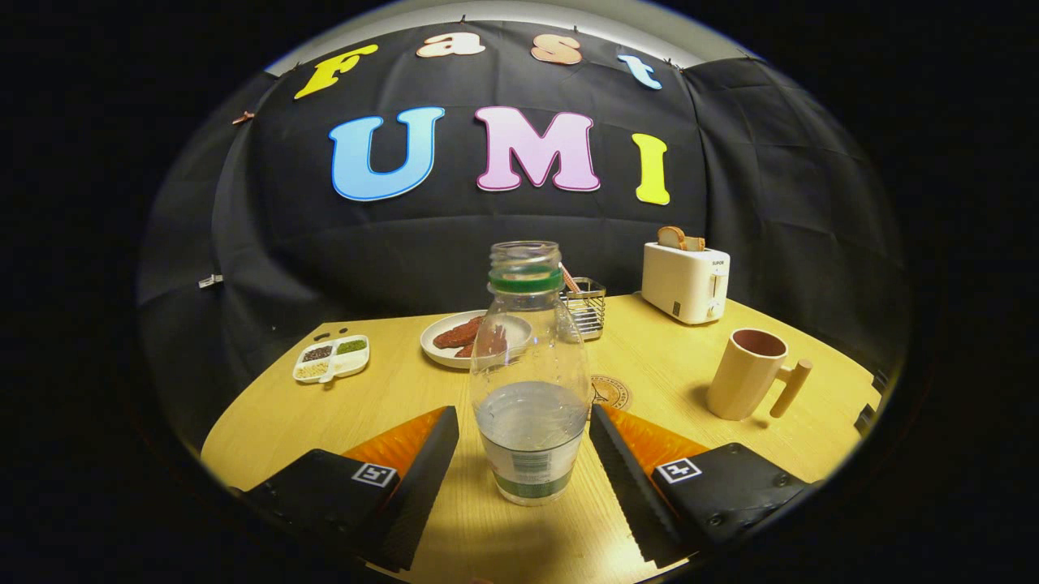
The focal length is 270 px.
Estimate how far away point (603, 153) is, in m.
0.645
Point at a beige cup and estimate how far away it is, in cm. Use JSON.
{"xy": [726, 394], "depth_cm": 20.6}
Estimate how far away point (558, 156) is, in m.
0.608
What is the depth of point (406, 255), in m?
0.583
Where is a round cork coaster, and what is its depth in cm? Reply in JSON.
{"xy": [611, 394], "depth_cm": 28.6}
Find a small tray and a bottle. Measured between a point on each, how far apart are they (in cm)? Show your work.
Small tray: at (334, 366), depth ≈ 34.1 cm
Bottle: at (528, 366), depth ≈ 10.4 cm
Difference across the image ≈ 32.9 cm
Depth difference = 34.1 - 10.4 = 23.7 cm
Straight-line distance = √(difference across the image² + depth difference²) = √(32.9² + 23.7²) = 40.5 cm
